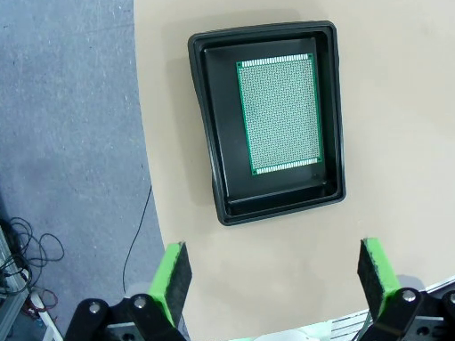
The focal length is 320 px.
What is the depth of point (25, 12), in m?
0.881
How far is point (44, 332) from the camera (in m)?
1.188
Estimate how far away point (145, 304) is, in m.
0.089
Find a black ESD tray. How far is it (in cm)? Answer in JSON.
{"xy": [247, 197], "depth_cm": 34.5}
